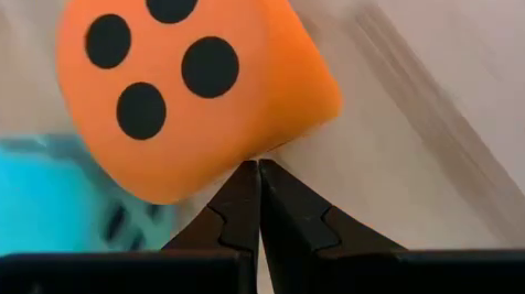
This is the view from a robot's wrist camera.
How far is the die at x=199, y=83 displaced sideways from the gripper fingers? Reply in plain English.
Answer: It's 1.9 cm to the left.
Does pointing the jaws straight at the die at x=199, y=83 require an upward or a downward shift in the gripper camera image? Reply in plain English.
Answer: Head up to aim at the die at x=199, y=83.
